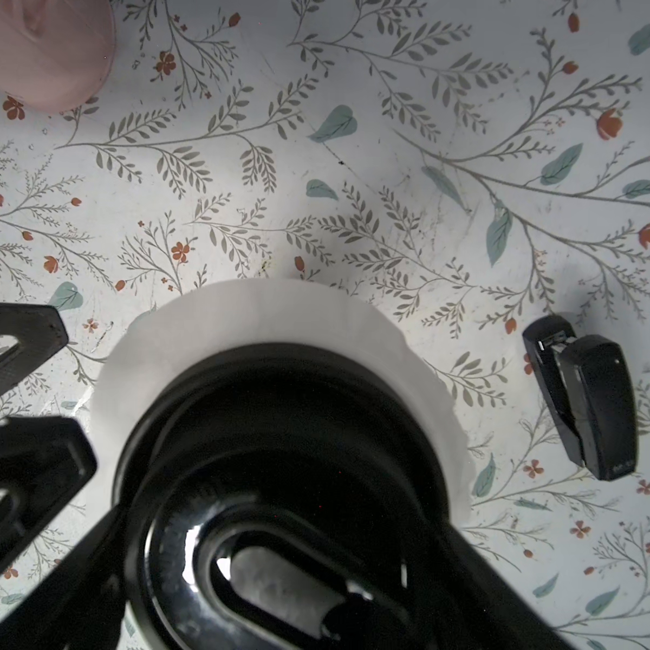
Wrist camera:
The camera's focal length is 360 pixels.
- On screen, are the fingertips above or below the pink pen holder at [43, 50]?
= below
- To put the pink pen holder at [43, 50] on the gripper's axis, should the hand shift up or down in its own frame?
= up
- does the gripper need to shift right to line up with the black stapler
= yes
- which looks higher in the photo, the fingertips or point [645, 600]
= the fingertips
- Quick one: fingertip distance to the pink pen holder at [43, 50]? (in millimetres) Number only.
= 239
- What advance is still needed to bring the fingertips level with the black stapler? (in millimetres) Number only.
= 119
